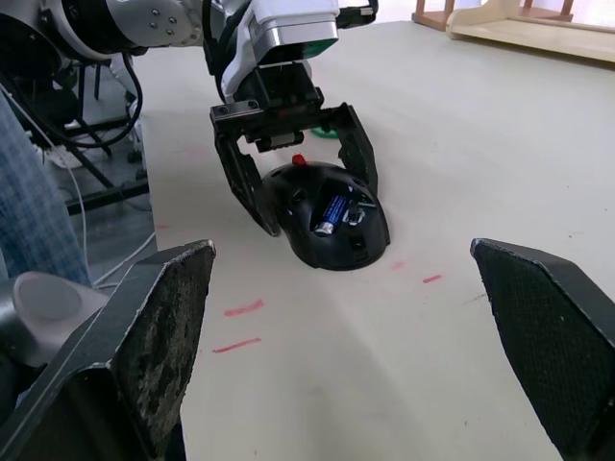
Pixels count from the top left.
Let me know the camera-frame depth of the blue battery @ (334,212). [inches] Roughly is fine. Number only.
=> 9
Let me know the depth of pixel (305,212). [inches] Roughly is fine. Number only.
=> 9
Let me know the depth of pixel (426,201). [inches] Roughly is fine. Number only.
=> 10
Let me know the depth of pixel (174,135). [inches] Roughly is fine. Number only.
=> 14
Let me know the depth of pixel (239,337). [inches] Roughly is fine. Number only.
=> 7
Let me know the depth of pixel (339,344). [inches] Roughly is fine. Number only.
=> 7
